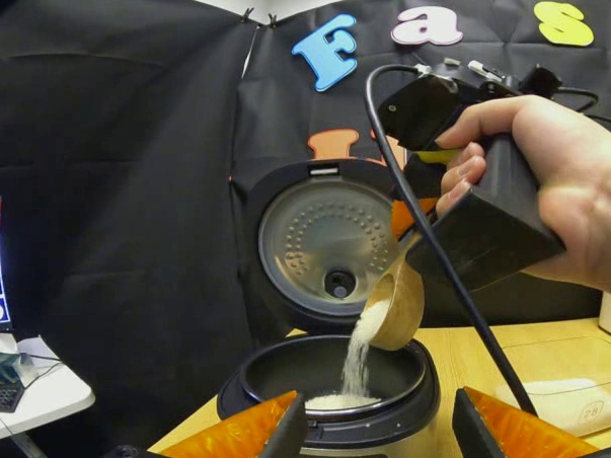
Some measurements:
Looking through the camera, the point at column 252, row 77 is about 101.4 cm away.
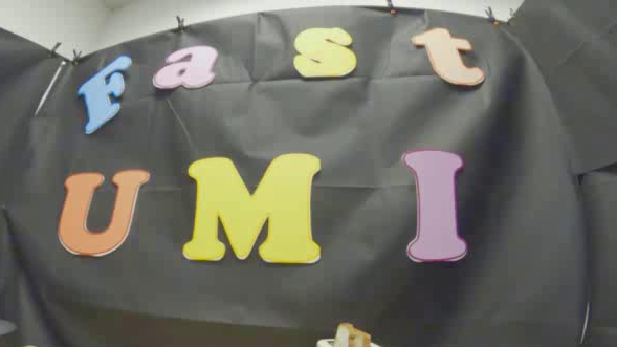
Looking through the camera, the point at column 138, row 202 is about 91.3 cm away.
